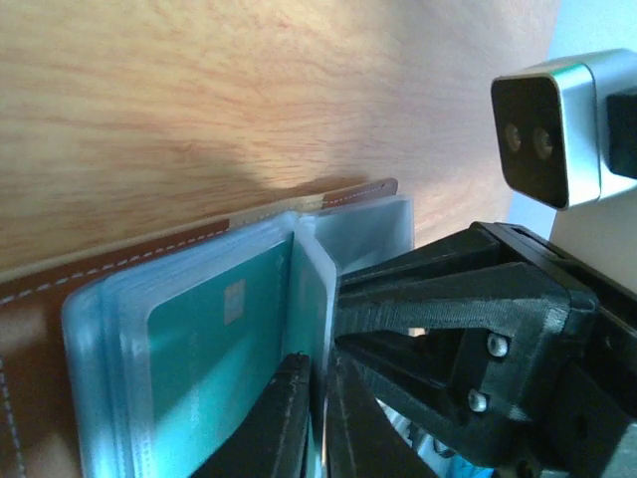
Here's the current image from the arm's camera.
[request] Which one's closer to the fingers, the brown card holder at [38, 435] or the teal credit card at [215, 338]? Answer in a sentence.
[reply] It's the teal credit card.
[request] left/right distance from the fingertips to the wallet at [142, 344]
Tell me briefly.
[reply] 3.6 cm to the left, approximately.
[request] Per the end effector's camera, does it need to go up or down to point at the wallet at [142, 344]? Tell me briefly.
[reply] Up, in the camera frame.
